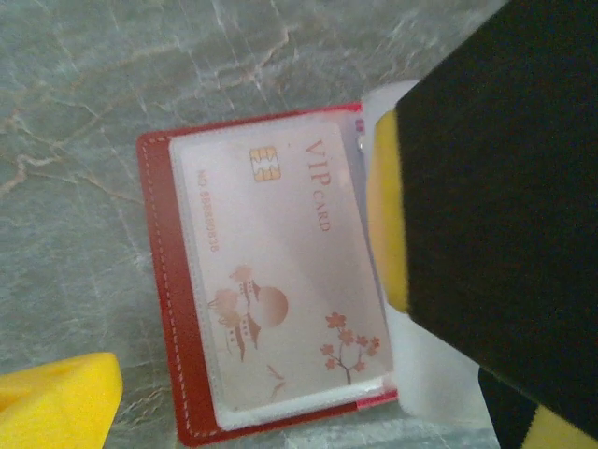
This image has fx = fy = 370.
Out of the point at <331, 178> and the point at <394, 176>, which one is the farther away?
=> the point at <331, 178>
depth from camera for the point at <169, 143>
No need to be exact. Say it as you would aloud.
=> one hundred twenty-three millimetres
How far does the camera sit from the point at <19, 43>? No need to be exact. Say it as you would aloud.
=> one hundred thirty-two millimetres
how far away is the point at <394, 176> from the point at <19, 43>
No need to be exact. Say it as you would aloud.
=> one hundred forty-eight millimetres
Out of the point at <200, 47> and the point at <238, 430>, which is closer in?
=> the point at <238, 430>
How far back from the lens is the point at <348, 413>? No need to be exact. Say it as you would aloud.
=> one hundred twenty-five millimetres
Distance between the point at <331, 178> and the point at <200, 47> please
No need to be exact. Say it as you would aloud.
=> seventy millimetres
